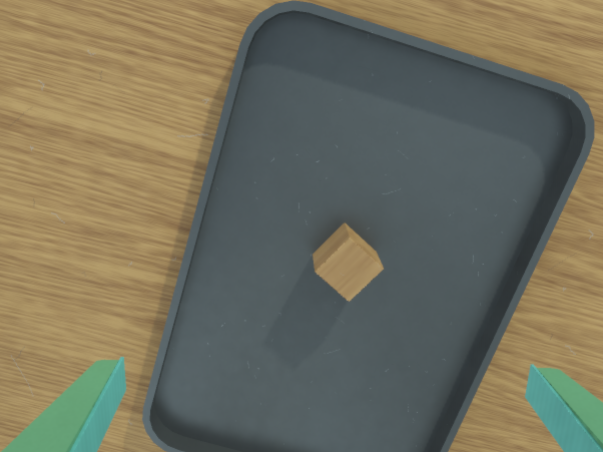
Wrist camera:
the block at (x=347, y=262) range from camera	29.9 centimeters
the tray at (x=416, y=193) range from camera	31.8 centimeters
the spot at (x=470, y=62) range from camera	28.4 centimeters
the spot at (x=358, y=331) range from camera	34.4 centimeters
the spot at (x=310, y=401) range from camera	35.8 centimeters
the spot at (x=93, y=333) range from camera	34.4 centimeters
